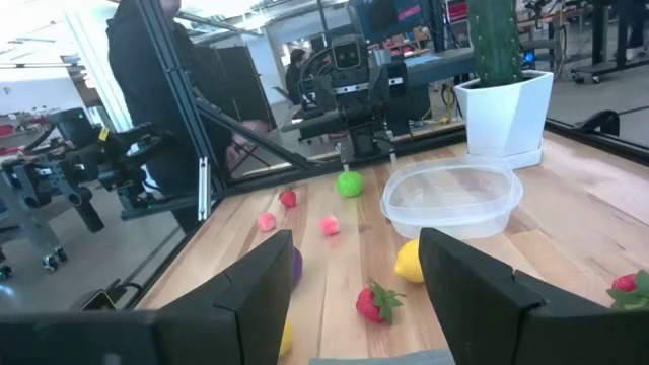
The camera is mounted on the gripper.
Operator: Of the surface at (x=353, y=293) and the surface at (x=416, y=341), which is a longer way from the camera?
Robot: The surface at (x=353, y=293).
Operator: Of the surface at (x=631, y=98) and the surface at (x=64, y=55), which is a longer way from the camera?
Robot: The surface at (x=64, y=55).
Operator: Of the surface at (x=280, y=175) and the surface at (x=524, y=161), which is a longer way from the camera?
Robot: The surface at (x=280, y=175).
